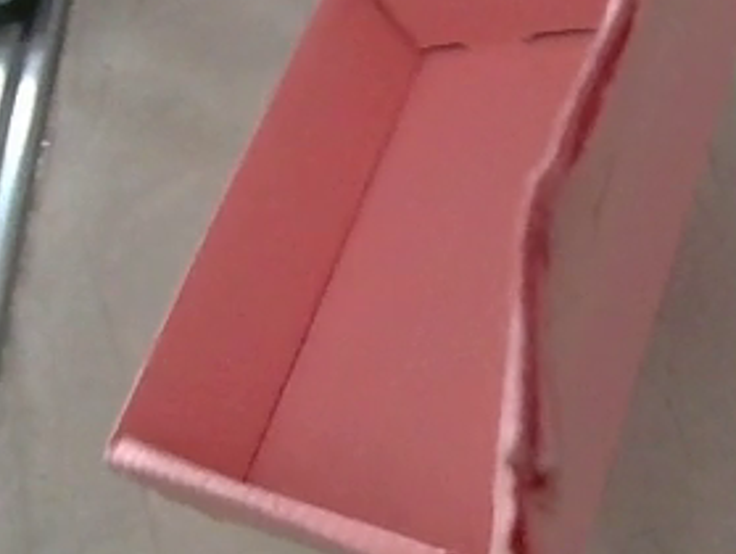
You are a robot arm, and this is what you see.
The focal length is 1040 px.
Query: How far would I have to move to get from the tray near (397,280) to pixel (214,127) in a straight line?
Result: 12.3 cm
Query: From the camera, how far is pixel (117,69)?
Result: 39.5 cm
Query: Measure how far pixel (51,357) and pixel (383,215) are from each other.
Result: 14.0 cm
